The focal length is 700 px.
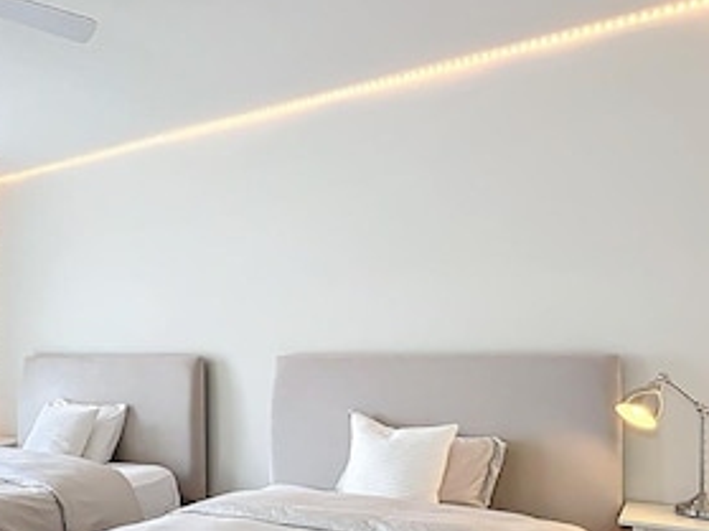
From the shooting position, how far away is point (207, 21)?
9.52 feet

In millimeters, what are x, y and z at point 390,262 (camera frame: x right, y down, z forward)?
(144, 7, 3614)

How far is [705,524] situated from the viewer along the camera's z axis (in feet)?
8.89

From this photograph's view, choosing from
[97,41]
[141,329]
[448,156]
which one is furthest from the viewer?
[141,329]

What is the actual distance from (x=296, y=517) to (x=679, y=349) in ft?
5.64

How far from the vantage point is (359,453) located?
9.96 ft

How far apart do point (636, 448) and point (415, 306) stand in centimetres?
113

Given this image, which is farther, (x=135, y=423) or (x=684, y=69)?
(x=135, y=423)

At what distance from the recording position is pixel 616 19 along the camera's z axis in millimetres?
3267

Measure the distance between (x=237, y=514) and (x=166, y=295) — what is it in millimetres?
2070

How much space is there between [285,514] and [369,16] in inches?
78.1

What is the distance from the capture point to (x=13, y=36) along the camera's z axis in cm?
286

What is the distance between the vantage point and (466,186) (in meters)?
3.50

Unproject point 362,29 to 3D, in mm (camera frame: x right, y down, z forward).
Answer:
(-7, -960, 3116)

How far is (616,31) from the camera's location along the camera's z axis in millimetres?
3301

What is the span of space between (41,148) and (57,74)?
124 cm

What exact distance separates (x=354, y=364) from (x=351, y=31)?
1498 mm

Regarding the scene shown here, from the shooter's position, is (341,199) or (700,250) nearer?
(700,250)

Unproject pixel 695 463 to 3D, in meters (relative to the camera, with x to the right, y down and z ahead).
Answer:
(1.32, 0.81, 3.00)

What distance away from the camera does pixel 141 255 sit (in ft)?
14.2

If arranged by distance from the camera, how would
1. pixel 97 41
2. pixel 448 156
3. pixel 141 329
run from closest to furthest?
pixel 97 41 < pixel 448 156 < pixel 141 329

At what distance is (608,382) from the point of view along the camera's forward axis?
10.00 feet
